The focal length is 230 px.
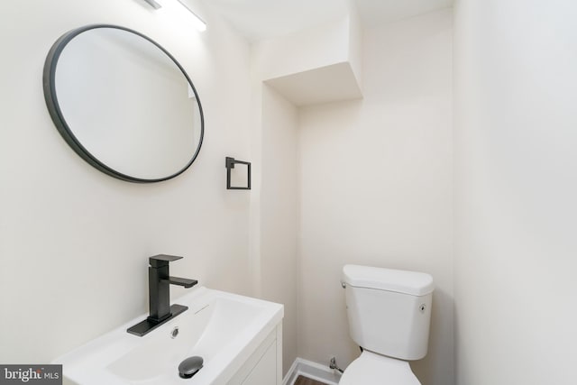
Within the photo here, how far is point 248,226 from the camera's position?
4.86 ft

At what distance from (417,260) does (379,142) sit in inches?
32.3

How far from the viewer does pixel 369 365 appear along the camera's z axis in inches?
49.7

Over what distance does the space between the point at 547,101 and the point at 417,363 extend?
1.72 meters

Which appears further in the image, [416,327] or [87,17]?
[416,327]

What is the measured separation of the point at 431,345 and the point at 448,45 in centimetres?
189

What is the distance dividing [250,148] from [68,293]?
1.07 metres

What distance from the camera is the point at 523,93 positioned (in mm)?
578

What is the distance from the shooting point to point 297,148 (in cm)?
188

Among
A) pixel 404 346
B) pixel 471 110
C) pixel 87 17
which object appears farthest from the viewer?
pixel 404 346

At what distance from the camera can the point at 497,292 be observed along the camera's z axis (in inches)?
29.7

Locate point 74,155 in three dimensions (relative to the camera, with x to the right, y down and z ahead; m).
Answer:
(-0.64, -0.11, 0.70)

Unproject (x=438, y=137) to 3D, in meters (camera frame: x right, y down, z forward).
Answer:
(0.94, -0.35, 1.47)

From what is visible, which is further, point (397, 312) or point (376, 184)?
point (376, 184)

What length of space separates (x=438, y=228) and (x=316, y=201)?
82cm

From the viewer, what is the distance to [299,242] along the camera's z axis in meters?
1.89

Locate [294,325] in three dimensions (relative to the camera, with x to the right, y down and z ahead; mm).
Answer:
(46, 1036, 1833)

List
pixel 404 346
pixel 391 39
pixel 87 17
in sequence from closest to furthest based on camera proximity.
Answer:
pixel 87 17 → pixel 404 346 → pixel 391 39

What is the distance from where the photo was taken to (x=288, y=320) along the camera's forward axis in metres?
1.74

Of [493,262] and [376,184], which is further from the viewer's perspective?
[376,184]

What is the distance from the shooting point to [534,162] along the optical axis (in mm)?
537

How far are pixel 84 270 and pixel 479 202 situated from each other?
4.63 ft

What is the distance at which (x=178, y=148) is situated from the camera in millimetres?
1014
